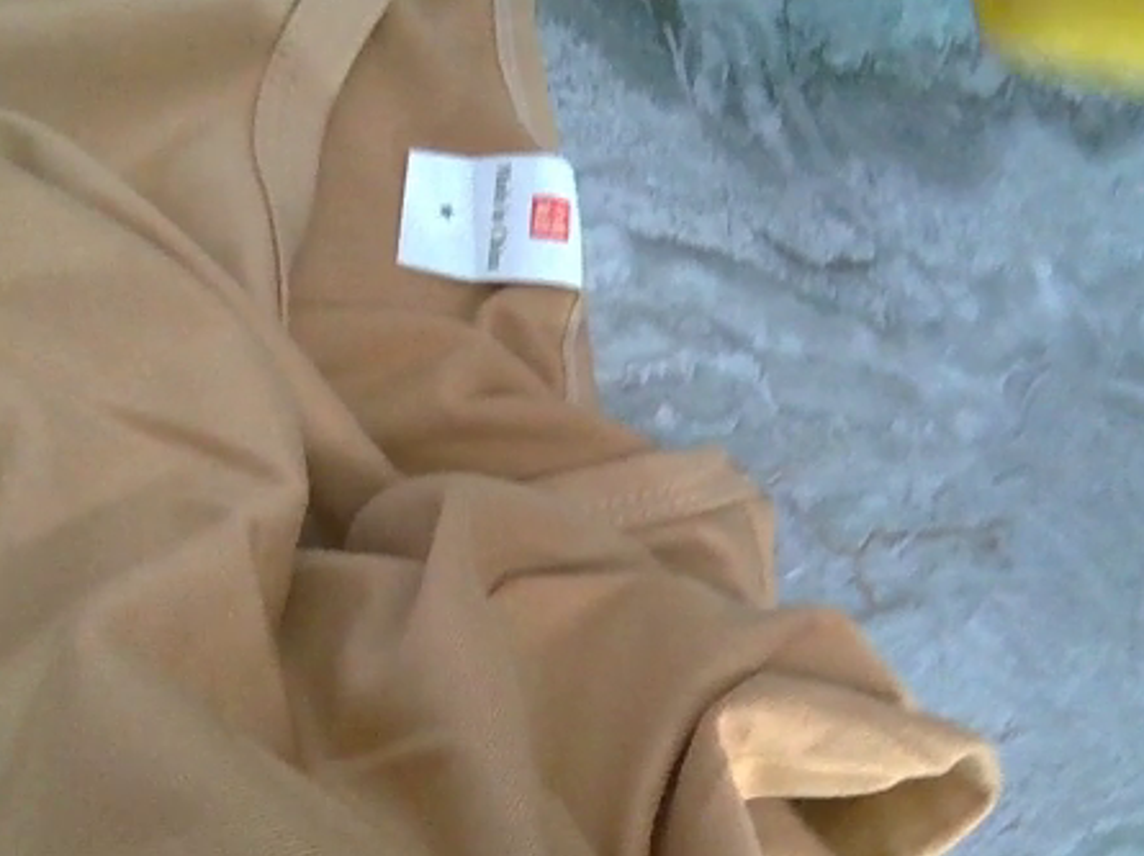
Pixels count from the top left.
Is the small white label @ (484, 219) more than 70 millimeters wide, edge to edge? (yes/no)
no

Depth-wise, which is further back, the small white label @ (484, 219) or the tan cloth @ (199, 579)?
the small white label

Measure the straight-line distance from the small white label @ (484, 219) to the tan cloth @ (199, 579). (Unit: mm)
116 millimeters

